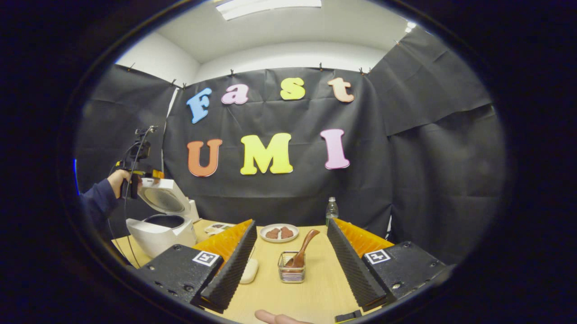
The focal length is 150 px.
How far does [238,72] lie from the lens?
1.027 m

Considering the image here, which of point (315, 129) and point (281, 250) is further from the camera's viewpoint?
point (315, 129)

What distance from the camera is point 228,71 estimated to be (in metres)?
1.043

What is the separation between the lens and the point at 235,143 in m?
1.009

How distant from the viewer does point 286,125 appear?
3.294 feet

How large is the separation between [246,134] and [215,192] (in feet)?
1.781

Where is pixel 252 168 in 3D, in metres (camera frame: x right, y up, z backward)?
(-0.257, -0.031, -0.992)

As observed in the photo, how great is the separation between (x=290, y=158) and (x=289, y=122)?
11.56 inches

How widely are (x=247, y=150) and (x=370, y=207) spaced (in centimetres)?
101.1

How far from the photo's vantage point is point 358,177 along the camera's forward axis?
0.937 m

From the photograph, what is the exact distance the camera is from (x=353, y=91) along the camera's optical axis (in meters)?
0.952

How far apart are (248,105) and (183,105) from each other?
2.210ft

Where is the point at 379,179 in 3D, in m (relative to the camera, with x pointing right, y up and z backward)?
(0.654, -0.121, -0.901)

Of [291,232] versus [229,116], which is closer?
[291,232]

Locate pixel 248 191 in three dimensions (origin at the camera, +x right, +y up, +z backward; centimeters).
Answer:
(-28.4, -20.6, -95.6)

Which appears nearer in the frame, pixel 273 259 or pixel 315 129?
pixel 273 259

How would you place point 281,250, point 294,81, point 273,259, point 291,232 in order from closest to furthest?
point 273,259 → point 281,250 → point 291,232 → point 294,81

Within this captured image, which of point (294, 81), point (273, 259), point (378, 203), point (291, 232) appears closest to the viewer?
point (273, 259)

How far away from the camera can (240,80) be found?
1031mm

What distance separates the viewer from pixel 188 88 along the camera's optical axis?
0.971 meters

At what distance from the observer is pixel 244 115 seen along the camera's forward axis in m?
1.009

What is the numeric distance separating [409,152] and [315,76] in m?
0.998

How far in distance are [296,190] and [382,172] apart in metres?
0.650
